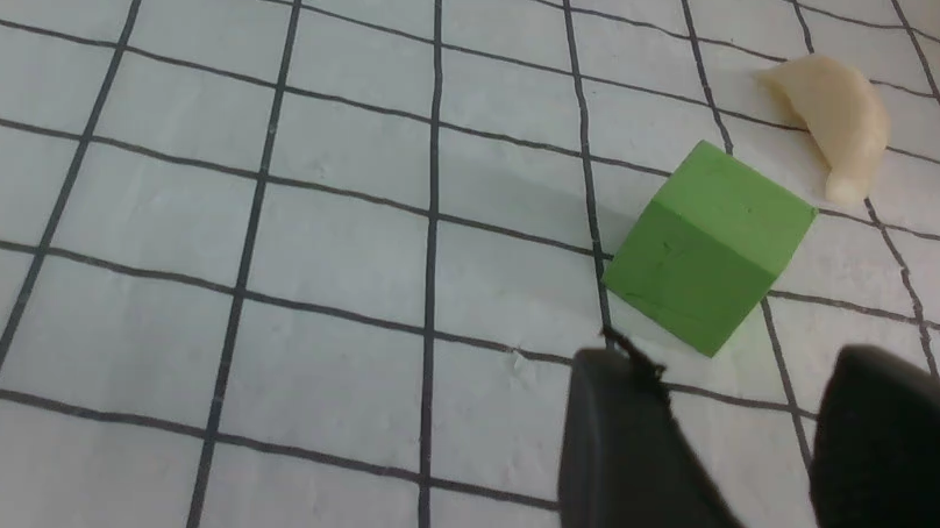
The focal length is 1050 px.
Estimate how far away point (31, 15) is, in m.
0.319
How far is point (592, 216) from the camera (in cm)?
31.3
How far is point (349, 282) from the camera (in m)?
0.273
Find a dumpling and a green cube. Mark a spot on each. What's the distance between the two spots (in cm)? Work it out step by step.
Dumpling: pixel (834, 120), depth ≈ 35.2 cm
Green cube: pixel (709, 245), depth ≈ 26.5 cm
Offset across the image ≈ 8.1 cm
Depth offset = 35.2 - 26.5 = 8.7 cm
Total distance = √(offset across the image² + depth offset²) = √(8.1² + 8.7²) = 11.9 cm
